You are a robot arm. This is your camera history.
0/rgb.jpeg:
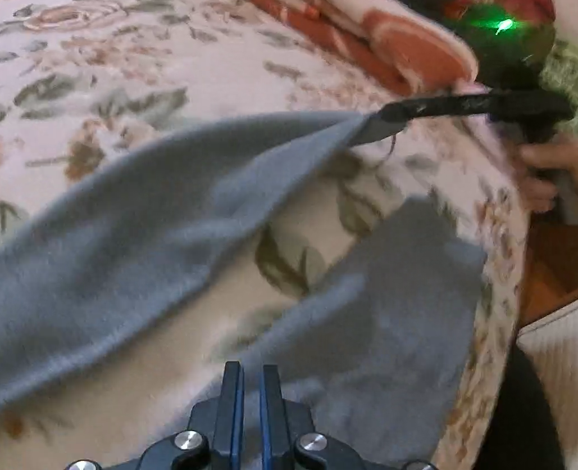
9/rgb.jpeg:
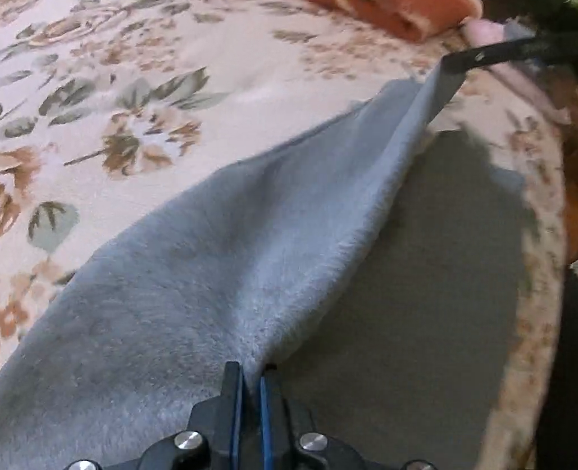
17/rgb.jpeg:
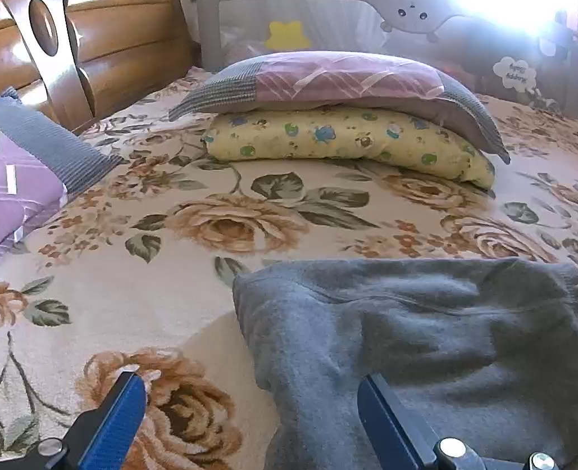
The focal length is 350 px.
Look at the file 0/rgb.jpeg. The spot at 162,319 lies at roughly 7.7 inches from the camera.
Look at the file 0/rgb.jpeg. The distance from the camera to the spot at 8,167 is 8.2 inches.
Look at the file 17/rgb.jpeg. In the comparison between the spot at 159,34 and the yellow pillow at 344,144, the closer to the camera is the yellow pillow at 344,144.
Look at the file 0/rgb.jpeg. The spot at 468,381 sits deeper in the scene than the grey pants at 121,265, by 3.1 inches.
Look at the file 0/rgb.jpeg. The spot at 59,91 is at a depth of 10.6 inches.
